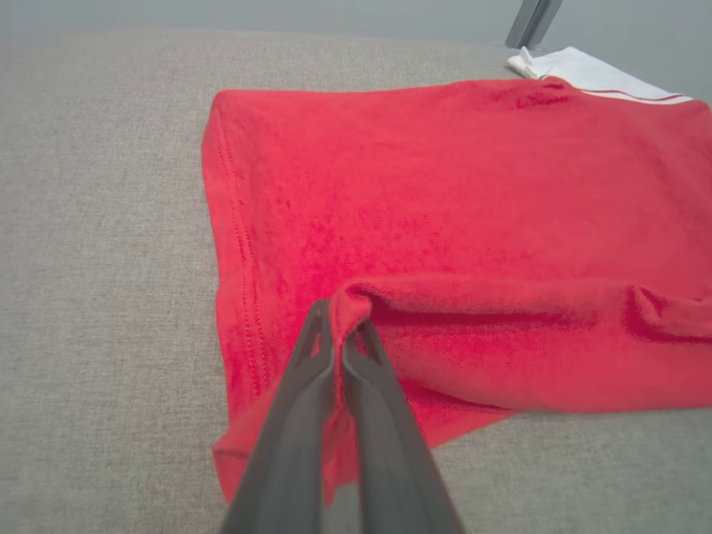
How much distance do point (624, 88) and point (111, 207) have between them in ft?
1.375

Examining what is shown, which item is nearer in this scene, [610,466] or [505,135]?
[610,466]

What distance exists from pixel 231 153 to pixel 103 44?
0.198 metres

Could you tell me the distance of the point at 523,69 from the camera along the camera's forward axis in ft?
1.049

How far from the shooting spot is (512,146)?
0.246 meters

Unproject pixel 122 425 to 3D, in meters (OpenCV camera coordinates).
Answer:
(-0.093, 0.063, 0.137)

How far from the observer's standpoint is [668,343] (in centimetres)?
17.7

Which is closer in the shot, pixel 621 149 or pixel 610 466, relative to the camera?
pixel 610 466

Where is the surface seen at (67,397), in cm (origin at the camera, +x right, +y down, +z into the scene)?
(-11.8, 5.3, 14.0)

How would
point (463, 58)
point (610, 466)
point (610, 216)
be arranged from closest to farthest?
1. point (610, 466)
2. point (610, 216)
3. point (463, 58)

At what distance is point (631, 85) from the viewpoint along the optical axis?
0.338 meters

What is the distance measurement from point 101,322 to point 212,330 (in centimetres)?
4.9

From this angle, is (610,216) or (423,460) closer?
(423,460)

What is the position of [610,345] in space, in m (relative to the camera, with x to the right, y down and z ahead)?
(0.122, 0.038, 0.173)

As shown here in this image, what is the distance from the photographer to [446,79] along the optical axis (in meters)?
0.300

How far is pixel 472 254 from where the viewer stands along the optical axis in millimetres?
193

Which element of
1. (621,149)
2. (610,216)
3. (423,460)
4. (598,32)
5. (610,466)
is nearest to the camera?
(423,460)

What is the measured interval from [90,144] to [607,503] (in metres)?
0.327

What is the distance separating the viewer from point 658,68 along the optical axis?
2.239 feet

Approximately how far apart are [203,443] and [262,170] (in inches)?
5.45

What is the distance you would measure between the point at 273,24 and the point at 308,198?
1.614ft

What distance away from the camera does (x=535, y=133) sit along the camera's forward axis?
25.7 centimetres

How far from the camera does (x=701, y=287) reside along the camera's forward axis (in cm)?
20.2
